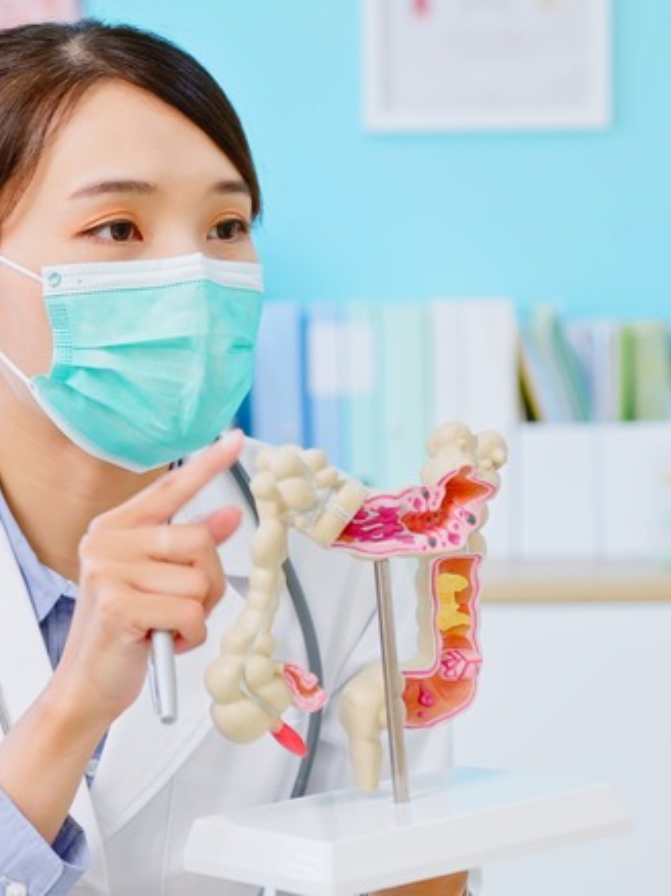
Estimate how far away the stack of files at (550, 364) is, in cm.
250.6
